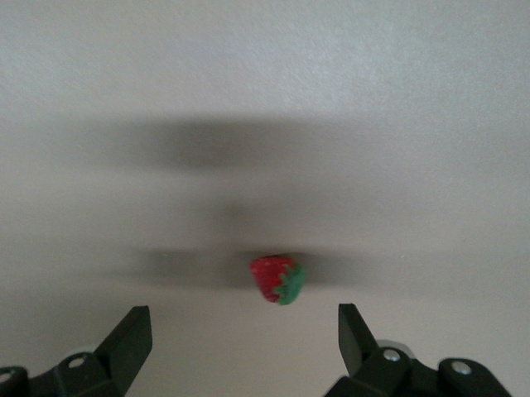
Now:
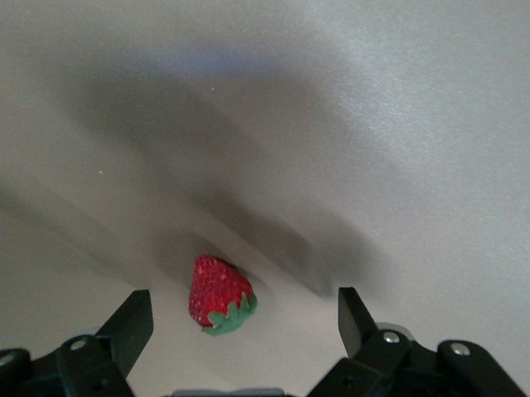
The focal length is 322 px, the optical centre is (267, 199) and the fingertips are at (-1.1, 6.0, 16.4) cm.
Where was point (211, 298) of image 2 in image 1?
[268, 280]
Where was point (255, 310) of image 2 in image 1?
[302, 270]
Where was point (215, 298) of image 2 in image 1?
[271, 279]
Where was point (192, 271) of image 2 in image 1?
[253, 275]
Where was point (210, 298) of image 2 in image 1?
[268, 280]
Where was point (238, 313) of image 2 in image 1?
[289, 277]
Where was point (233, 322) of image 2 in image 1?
[293, 286]
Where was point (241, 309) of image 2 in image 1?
[291, 274]
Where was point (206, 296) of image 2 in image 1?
[265, 281]
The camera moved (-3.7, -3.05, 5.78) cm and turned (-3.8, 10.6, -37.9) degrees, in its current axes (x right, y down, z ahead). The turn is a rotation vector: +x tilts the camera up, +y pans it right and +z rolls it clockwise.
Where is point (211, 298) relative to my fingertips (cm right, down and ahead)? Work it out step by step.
In image 1: (268, 280)
Lens distortion: small
Without the rotation = (268, 280) rotated by (3.8, -10.6, 37.9) degrees = (168, 225)
Parallax in y = 225 - 298 = -73 px
Pixels from centre = 225 - 199 = 26 px
Depth = (focal length * move down - pixels from centre * move ahead) / parallax = (322 * (-3.05) - 26 * 5.78) / (-73) = (-982.1 - 150.28) / (-73) = -1132.38 / (-73) = 15.5 cm
Right of the camera = (x - centre x) * depth / focal length = (211 - 267) * 15.5 / 322 = -2.7 cm
Down from the camera = (y - centre y) * depth / focal length = (298 - 199) * 15.5 / 322 = 4.8 cm
From the fingertips = (right, down, depth) - fingertips = (-2.7, 4.8, 15.5) - (-1.1, 6.0, 16.4) = (-1.6, -1.2, -0.9) cm
Between the fingers? maybe
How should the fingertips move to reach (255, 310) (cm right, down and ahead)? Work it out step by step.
In image 1: (302, 270)
Lens distortion: small
Without the rotation = (302, 270) rotated by (3.8, -10.6, 37.9) degrees = (202, 237)
Parallax in y = 237 - 310 = -73 px
Pixels from centre = 237 - 199 = 38 px
Depth = (focal length * move down - pixels from centre * move ahead) / parallax = (322 * (-3.05) - 38 * 5.78) / (-73) = (-982.1 - 219.64) / (-73) = -1201.74 / (-73) = 16.5 cm
Right of the camera = (x - centre x) * depth / focal length = (255 - 267) * 16.5 / 322 = -0.6 cm
Down from the camera = (y - centre y) * depth / focal length = (310 - 199) * 16.5 / 322 = 5.7 cm
From the fingertips = (right, down, depth) - fingertips = (-0.6, 5.7, 16.5) - (-1.1, 6.0, 16.4) = (0.5, -0.3, 0.1) cm
Between the fingers? yes
